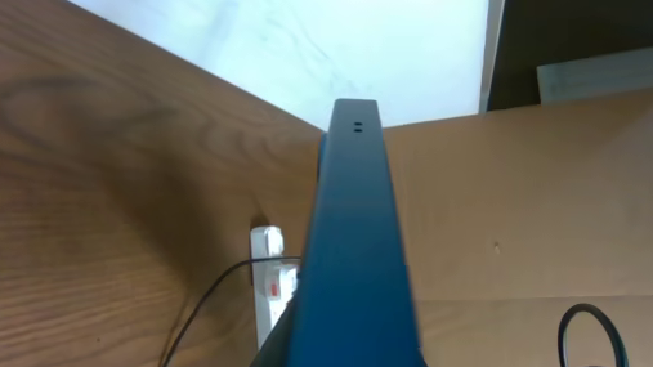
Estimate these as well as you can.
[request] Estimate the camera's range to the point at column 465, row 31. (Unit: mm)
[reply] Estimated at 479 millimeters.
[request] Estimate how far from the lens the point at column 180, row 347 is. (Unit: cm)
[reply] Approximately 45.9 centimeters.
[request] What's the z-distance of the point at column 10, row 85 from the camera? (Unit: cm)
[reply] Looks like 31.0 centimeters.
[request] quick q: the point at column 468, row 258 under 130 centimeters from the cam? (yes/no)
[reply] yes
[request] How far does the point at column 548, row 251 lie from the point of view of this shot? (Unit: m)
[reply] 0.862 meters from the camera.
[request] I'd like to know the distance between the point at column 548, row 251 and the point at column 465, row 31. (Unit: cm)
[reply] Looks like 58.4 centimeters.
